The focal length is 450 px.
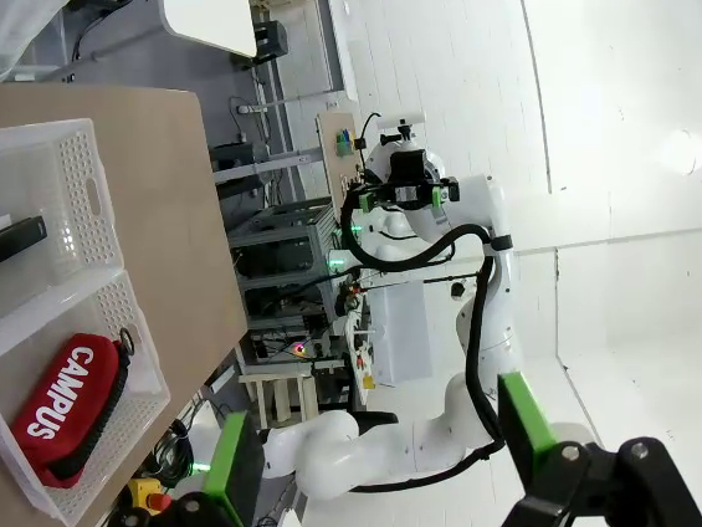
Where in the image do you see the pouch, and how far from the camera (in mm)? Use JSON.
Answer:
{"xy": [67, 397], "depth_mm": 453}

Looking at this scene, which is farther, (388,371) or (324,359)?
(324,359)

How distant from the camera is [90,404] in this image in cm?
45.1

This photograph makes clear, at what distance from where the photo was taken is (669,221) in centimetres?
392.8

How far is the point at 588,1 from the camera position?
3.422 metres

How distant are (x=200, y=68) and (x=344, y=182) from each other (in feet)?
4.336

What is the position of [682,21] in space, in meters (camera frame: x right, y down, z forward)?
(3.357, -2.503, 3.212)

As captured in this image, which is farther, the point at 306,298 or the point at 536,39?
the point at 536,39

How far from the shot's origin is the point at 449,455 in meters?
0.839

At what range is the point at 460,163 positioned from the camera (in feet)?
13.885

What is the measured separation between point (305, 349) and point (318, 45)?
2.986m

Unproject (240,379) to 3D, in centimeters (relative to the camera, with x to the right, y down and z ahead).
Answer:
(-72.9, 75.9, 284.1)

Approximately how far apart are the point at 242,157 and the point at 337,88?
1.267 m

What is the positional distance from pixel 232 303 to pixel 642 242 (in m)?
4.527

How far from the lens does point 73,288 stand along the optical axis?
494 millimetres

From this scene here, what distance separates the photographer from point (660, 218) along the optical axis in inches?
155.20

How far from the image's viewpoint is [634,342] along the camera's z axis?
14.506ft

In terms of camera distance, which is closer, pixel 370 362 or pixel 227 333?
pixel 227 333
